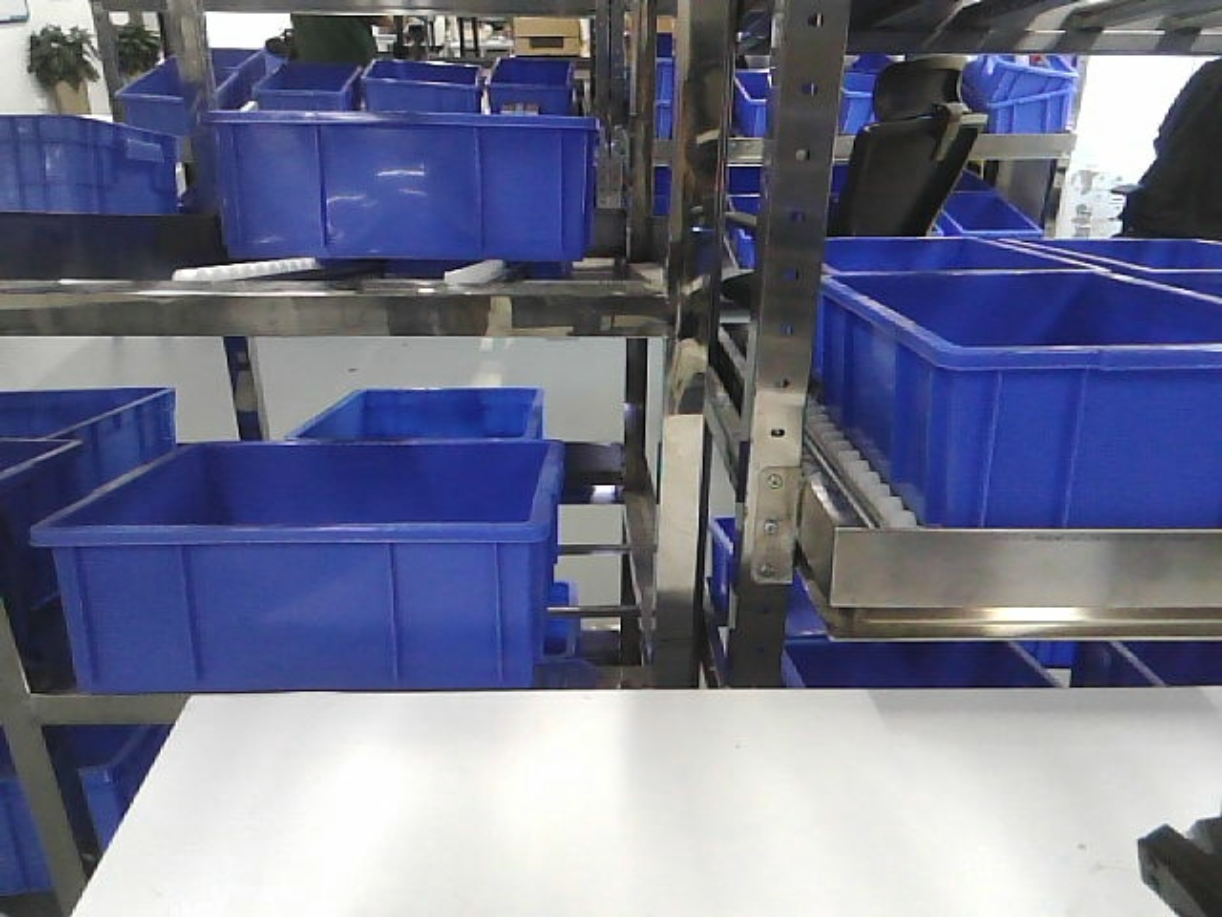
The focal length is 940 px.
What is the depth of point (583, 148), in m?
1.154
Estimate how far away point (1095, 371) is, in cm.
72.7
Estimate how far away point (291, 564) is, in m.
0.887
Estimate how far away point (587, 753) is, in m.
0.778
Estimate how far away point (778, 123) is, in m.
0.746
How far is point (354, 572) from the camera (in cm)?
88.2
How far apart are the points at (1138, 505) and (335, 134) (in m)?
0.956
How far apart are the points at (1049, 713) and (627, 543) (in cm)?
69.8
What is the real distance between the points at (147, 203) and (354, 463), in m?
0.521
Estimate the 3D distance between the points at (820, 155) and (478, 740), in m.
0.558
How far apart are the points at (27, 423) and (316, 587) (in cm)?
102.0
